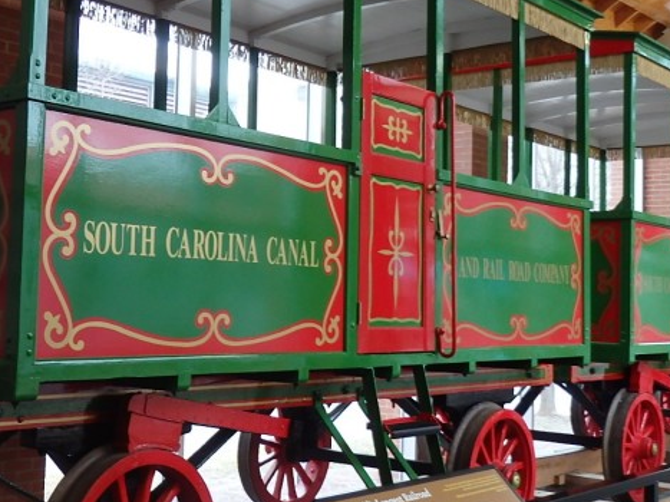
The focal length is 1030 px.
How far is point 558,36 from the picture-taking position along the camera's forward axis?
18.3 ft

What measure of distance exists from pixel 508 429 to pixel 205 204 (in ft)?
8.45

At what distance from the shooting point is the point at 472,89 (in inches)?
301

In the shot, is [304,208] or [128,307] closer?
[128,307]

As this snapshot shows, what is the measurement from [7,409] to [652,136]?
7467mm

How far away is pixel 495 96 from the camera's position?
6247 mm

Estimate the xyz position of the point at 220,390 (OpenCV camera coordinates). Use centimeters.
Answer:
(-41, 50, 367)

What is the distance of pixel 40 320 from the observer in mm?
2899

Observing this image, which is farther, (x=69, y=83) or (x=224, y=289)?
(x=69, y=83)

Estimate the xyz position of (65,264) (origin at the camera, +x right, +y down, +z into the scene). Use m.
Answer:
(-0.78, 0.04, 2.96)

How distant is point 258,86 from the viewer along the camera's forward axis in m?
6.32

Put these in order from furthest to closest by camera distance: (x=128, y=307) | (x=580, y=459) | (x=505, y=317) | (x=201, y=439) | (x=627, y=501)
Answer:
1. (x=201, y=439)
2. (x=580, y=459)
3. (x=627, y=501)
4. (x=505, y=317)
5. (x=128, y=307)

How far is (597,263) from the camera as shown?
6.37m

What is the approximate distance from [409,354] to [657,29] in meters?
9.88

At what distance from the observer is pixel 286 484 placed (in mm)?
6460

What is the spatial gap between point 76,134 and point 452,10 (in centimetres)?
314

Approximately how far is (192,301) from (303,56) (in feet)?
11.9

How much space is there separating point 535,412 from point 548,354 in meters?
8.76

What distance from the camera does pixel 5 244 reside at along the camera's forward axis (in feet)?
9.42

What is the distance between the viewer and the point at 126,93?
641 cm

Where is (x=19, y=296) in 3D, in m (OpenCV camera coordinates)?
(-0.88, 0.12, 2.82)

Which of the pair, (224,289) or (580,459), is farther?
(580,459)

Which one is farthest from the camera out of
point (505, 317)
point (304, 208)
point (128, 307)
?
point (505, 317)
